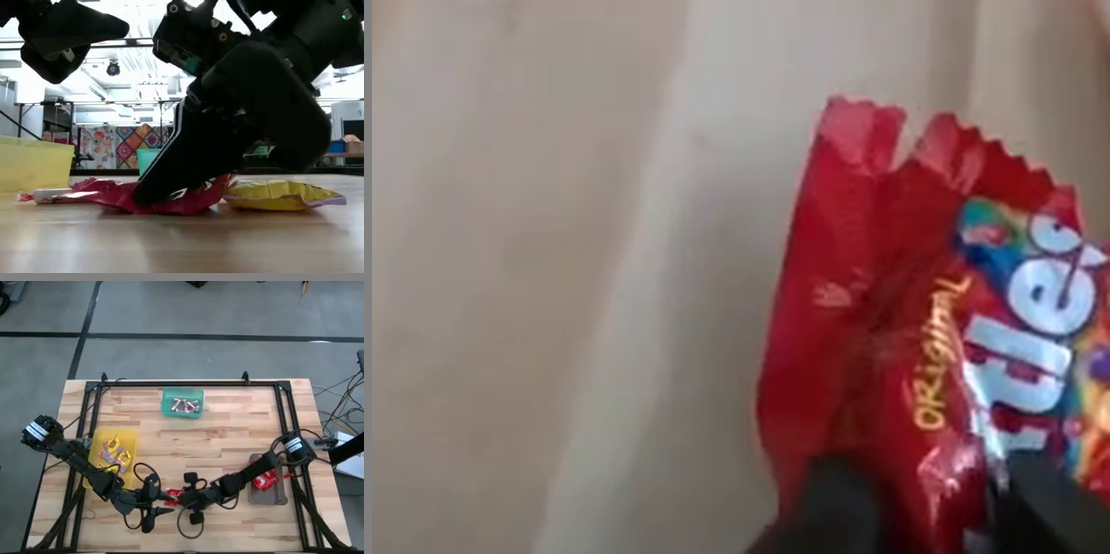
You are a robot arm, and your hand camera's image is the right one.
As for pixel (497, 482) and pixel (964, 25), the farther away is pixel (964, 25).
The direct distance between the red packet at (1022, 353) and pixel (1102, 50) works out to 7.6 cm.
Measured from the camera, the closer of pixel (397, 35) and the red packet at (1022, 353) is the red packet at (1022, 353).
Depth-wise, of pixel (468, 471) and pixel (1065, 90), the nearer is pixel (468, 471).
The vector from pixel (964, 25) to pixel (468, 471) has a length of 9.9 cm.
